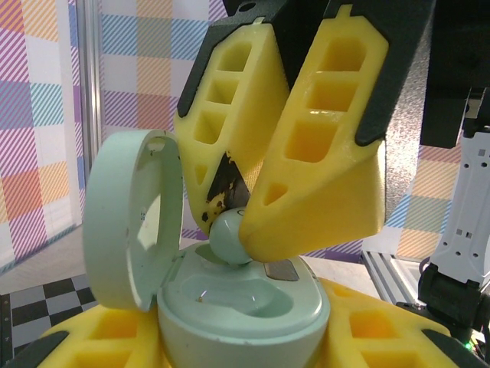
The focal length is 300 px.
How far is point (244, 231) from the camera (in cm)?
7.0
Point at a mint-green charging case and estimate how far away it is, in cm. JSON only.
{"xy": [227, 316], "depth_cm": 5.5}
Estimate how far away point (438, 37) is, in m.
0.089
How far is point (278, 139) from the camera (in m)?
0.072
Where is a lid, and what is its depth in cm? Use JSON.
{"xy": [115, 215], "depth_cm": 4.8}
